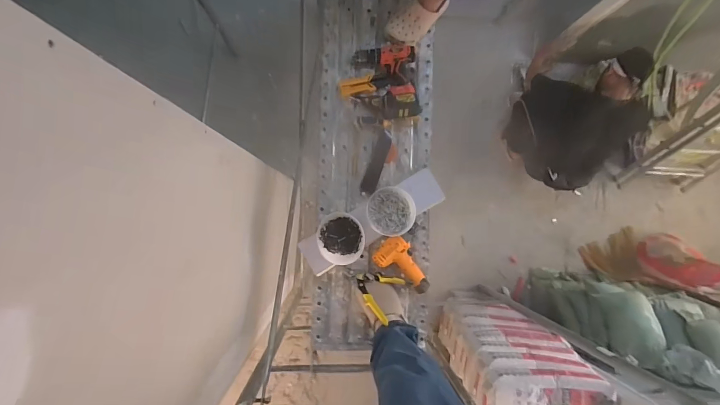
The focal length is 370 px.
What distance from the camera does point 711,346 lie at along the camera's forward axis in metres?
1.810

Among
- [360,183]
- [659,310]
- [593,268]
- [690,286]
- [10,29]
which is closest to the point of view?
[10,29]

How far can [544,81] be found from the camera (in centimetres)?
208.5

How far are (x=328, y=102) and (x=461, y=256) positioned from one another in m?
1.713

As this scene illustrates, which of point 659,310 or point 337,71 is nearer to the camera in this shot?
point 337,71

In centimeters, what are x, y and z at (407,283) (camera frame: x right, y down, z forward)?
(15.2, 26.2, 119.7)

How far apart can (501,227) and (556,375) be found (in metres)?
1.060

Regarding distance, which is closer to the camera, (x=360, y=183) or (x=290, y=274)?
(x=360, y=183)

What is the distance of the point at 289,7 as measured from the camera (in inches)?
89.58

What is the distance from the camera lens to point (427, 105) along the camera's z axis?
1.253 metres

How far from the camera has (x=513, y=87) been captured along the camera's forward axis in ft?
8.475

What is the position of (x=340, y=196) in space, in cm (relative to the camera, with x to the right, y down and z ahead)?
(-6.5, -2.0, 122.0)

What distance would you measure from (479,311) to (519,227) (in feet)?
2.252

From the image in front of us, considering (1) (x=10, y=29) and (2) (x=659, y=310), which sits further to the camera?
(2) (x=659, y=310)

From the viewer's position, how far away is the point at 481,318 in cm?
210.3

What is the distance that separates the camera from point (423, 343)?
1.239 metres

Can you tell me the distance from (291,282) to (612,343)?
5.824ft

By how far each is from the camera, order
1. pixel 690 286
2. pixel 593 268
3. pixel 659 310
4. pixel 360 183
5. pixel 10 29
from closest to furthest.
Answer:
pixel 10 29 → pixel 360 183 → pixel 659 310 → pixel 690 286 → pixel 593 268

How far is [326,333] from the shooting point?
4.016 ft

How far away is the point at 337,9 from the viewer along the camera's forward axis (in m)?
1.248

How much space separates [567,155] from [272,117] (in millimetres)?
1783

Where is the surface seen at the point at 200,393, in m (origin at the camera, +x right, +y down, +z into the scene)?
(-0.354, 0.424, 0.824)

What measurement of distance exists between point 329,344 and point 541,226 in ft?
6.230
